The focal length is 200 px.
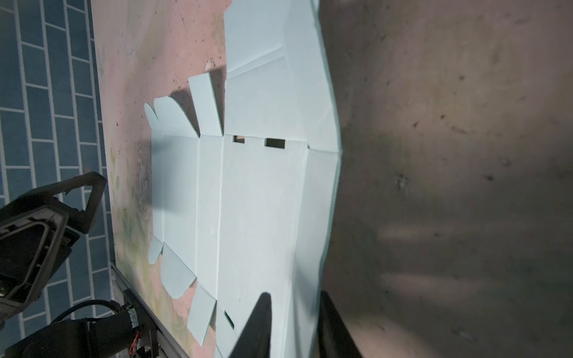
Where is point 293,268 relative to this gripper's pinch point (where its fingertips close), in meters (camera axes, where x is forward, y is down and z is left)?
(0.020, -0.008, -0.002)

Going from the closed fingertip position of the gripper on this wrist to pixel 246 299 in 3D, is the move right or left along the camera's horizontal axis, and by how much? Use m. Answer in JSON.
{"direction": "left", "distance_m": 0.032}

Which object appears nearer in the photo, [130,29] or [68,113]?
[130,29]

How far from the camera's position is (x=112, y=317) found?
375mm

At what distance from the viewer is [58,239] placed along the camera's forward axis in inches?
6.89

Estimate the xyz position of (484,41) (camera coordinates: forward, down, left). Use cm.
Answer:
(6.8, -4.6, -6.5)

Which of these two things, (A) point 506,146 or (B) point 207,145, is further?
(B) point 207,145

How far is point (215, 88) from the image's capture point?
174mm

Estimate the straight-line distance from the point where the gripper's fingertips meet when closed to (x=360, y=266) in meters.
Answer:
0.039

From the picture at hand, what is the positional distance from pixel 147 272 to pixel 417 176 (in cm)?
43.8

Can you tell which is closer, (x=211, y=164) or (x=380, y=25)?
(x=380, y=25)

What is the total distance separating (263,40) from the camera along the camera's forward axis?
0.120 metres

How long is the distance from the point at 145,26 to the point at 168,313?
0.385 m

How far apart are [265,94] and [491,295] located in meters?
0.134

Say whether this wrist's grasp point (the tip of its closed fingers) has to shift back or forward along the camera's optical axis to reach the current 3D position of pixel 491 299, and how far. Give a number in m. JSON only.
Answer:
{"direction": "back", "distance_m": 0.023}

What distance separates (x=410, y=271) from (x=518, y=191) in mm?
45

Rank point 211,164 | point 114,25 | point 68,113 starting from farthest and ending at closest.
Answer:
point 68,113 > point 114,25 > point 211,164

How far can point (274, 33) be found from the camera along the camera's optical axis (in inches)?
4.44

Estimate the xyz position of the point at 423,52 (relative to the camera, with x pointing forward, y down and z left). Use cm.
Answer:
(7.9, -4.9, -5.1)

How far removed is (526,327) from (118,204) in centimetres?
64.8

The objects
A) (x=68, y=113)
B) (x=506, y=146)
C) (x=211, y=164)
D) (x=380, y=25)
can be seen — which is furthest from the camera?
(x=68, y=113)

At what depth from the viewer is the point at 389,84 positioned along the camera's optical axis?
87mm

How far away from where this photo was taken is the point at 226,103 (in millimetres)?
159

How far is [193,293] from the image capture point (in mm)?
232

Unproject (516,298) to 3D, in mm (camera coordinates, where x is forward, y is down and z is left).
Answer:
(67, 35, -75)

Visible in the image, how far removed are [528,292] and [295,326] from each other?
94 millimetres

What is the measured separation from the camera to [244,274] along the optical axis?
5.94 inches
